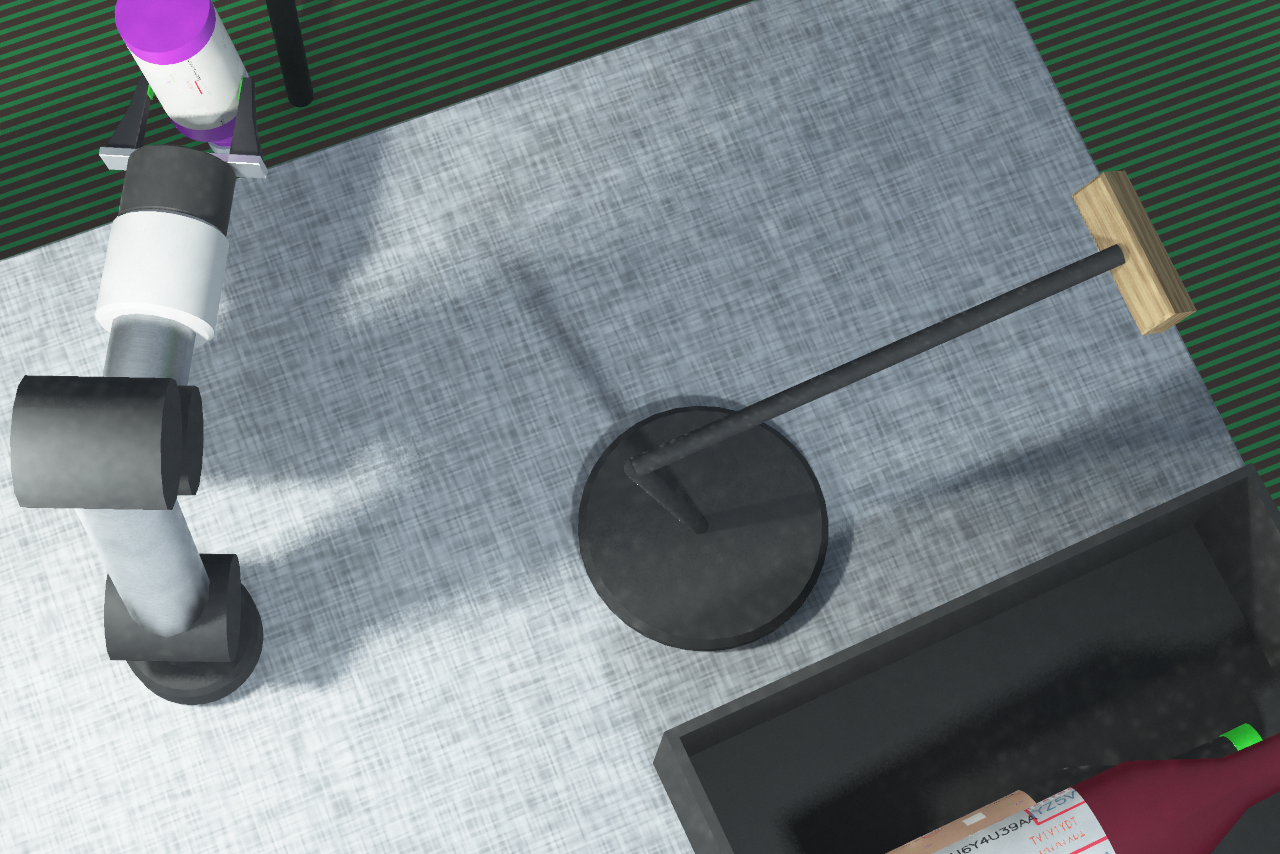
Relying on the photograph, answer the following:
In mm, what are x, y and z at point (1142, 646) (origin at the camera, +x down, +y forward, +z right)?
(143, 1452, 327)

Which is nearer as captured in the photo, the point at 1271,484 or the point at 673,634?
the point at 673,634

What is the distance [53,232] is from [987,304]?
1.37 metres

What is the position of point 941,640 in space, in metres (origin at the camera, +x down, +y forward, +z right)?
(0.138, 1.445, 0.195)

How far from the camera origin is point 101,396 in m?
1.07

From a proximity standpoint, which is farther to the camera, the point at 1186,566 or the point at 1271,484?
the point at 1271,484

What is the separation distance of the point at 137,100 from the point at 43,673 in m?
0.37

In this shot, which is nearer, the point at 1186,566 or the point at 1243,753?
the point at 1243,753

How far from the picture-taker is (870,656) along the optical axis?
53.32 inches

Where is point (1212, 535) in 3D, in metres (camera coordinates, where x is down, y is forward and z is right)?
(0.071, 1.456, 0.374)

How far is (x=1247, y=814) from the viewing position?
1423 millimetres

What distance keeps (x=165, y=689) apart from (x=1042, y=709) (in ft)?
1.83

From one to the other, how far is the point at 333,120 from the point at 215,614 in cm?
116.5

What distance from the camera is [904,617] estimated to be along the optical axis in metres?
1.45

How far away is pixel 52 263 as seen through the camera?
149.6cm

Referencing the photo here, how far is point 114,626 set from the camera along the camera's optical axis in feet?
4.27

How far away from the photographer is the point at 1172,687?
1445 mm

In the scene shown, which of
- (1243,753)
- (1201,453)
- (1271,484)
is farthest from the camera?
(1271,484)

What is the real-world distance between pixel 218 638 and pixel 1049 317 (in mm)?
602

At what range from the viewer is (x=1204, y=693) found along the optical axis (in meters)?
1.45

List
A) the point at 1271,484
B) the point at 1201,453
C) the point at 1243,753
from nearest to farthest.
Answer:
the point at 1243,753
the point at 1201,453
the point at 1271,484

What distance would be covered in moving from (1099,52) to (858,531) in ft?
3.78

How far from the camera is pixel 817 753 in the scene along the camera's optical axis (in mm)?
1420
